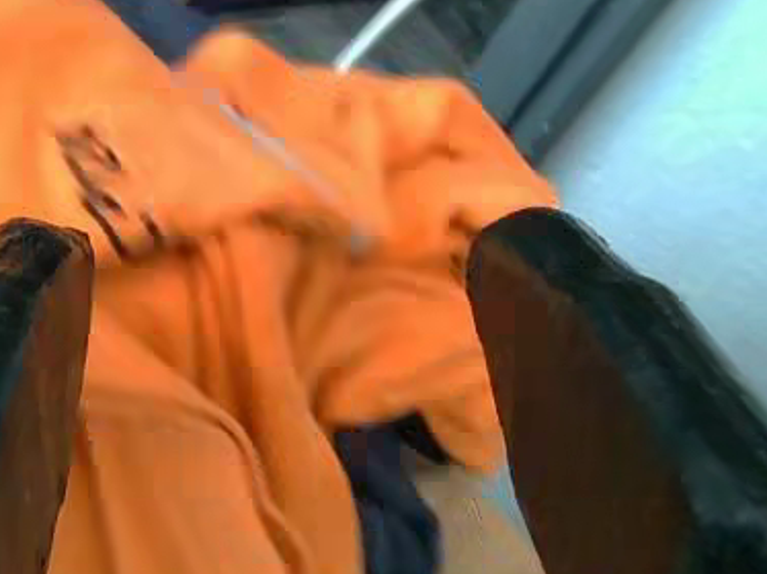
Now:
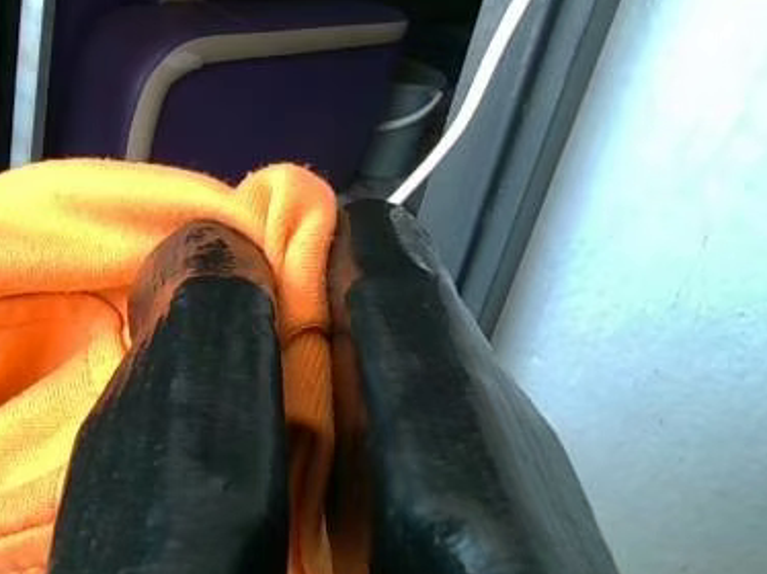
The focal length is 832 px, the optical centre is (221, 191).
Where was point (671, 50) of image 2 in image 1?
out of view
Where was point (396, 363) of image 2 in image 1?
on the gripper
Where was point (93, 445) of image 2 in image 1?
on the gripper
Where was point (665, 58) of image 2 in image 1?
out of view
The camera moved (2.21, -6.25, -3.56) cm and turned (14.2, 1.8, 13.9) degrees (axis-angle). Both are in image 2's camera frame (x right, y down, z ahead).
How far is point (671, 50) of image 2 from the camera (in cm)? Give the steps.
In image 1: out of view, so can't triangulate
Depth: about 56.4 cm
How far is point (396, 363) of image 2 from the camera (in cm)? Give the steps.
In image 1: it moves with the camera, so can't triangulate
Depth: about 6.4 cm
